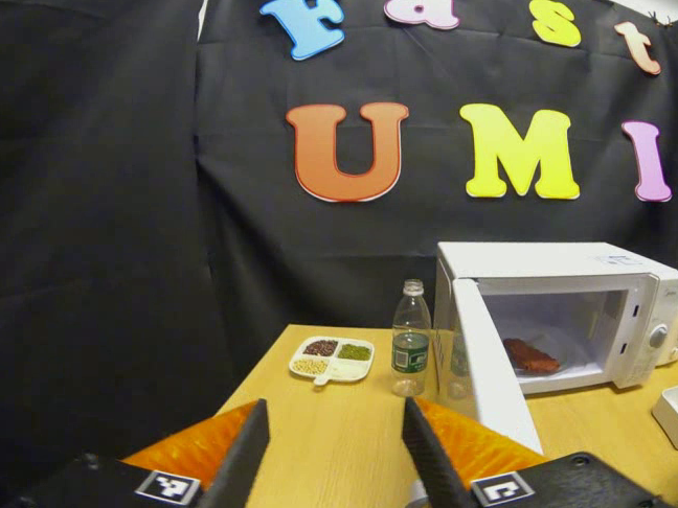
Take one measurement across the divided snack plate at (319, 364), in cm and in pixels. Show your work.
Physical size ≈ 15.8 cm
Edge pixels: (290, 361), (371, 361)
Apparent size = 371 - 290 = 81 px
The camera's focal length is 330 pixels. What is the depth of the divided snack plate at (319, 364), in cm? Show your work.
Depth = focal length * physical size / apparent size = 330 * 15.8 / 81 = 64.4 cm
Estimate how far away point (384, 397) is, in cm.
51.7
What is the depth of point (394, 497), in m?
0.301
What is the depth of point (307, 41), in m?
0.761
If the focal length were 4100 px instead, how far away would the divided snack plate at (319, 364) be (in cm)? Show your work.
Depth = focal length * physical size / apparent size = 4100 * 15.8 / 81 = 799.8 cm
